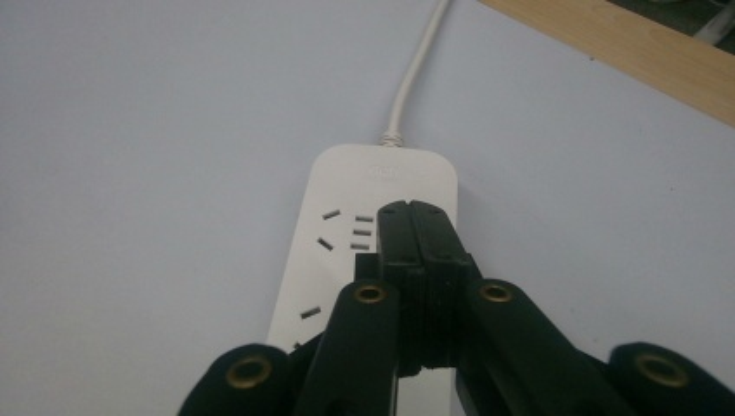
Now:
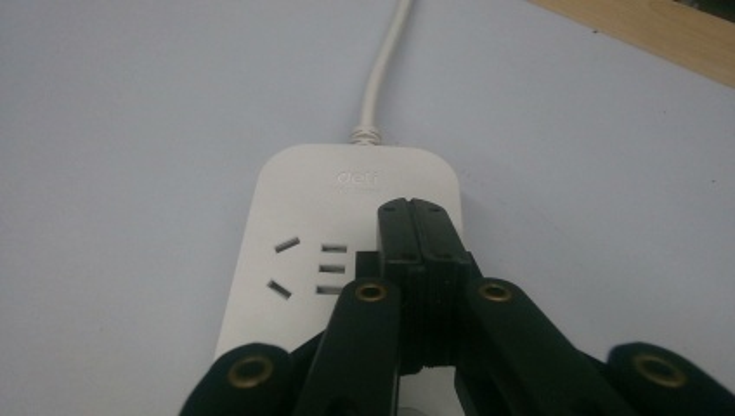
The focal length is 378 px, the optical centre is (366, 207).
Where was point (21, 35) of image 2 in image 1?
[126, 46]
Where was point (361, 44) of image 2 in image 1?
[393, 62]
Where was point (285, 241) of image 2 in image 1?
[330, 213]
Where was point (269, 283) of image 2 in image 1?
[318, 240]
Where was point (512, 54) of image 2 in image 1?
[519, 75]
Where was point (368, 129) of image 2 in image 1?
[393, 134]
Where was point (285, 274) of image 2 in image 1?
[329, 235]
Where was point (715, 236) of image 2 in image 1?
[667, 234]
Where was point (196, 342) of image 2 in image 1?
[260, 284]
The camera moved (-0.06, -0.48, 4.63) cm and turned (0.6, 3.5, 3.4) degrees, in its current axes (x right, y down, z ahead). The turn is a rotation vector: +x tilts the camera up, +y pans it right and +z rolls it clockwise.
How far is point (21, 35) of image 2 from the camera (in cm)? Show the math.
Match in image 1: (126, 46)
Lens distortion: small
Without the rotation = (126, 46) rotated by (-0.6, -3.5, -3.4) degrees = (84, 60)
Parallax in x = 84 − 21 = 63 px
Pixels from centre = 84 − 366 = -282 px
Depth = (focal length × move right − pixels from centre × move ahead) / parallax = (378 × (-0.06) − (-282) × 4.63) / 63 = (-22.68 − (-1305.66)) / 63 = 1282.98 / 63 = 20.4 cm
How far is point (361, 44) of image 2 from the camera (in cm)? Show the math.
Match in image 1: (393, 62)
Lens distortion: small
Without the rotation = (393, 62) rotated by (-0.6, -3.5, -3.4) degrees = (361, 66)
Parallax in y = 66 − 44 = 22 px
Pixels from centre = 66 − 207 = -141 px
Depth = (focal length × move down − pixels from centre × move ahead) / parallax = (378 × (-0.48) − (-141) × 4.63) / 22 = (-181.44 − (-652.83)) / 22 = 471.39 / 22 = 21.4 cm
